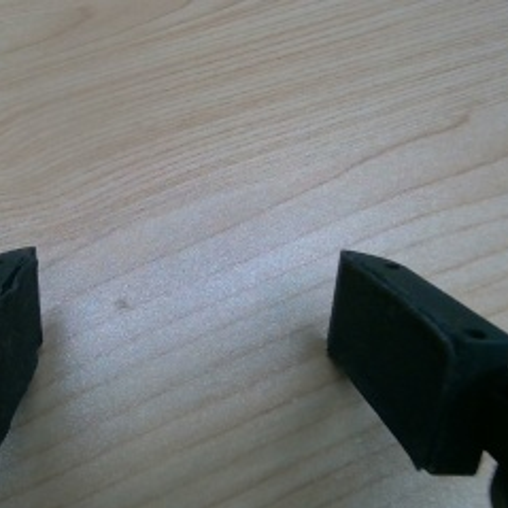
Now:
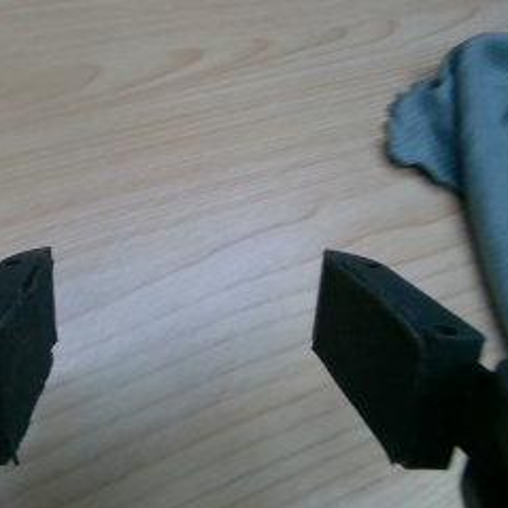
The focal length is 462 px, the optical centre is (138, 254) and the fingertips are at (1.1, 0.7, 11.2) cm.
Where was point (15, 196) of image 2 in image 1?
[126, 120]
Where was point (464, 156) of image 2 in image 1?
out of view
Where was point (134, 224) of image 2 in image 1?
[258, 141]
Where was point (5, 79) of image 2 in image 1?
[100, 8]
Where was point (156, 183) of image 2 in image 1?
[276, 99]
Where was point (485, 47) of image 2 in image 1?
out of view
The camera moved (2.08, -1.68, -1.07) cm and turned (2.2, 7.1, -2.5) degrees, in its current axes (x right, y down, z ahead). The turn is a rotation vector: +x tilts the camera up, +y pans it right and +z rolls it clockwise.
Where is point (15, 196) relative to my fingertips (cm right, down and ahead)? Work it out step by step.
Match in image 1: (126, 120)
Lens distortion: small
Corrected for the turn = (126, 120) rotated by (-2.2, -7.1, 2.5) degrees = (74, 136)
Disparity in y = 136 - 196 = -60 px
Pixels from centre = 136 - 254 = -118 px
Depth = (focal length · move down - pixels from centre · move ahead) / disparity = (462 · (-1.68) - (-118) · (-1.07)) / (-60) = (-776.16 - 126.26) / (-60) = -902.42 / (-60) = 15.0 cm
Right of the camera = (x - centre x) · depth / focal length = (15 - 138) · 15.0 / 462 = -4.0 cm
Down from the camera = (y - centre y) · depth / focal length = (196 - 254) · 15.0 / 462 = -1.9 cm
From the fingertips = (right, down, depth) - fingertips = (-4.0, -1.9, 15.0) - (1.1, 0.7, 11.2) = (-5.1, -2.6, 3.8) cm
Would closing now pinch that exact spot? no
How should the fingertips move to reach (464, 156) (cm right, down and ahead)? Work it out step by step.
Match in image 1: out of view, so can't triangulate
Depth ≈ 18.1 cm
Right of the camera = (x - centre x) · depth / focal length = (464 - 138) · 18.1 / 462 = 12.8 cm
Down from the camera = (y - centre y) · depth / focal length = (156 - 254) · 18.1 / 462 = -3.8 cm
From the fingertips = (right, down, depth) - fingertips = (12.8, -3.8, 18.1) - (1.1, 0.7, 11.2) = (11.7, -4.5, 6.9) cm
Would closing now pinch that exact spot? no
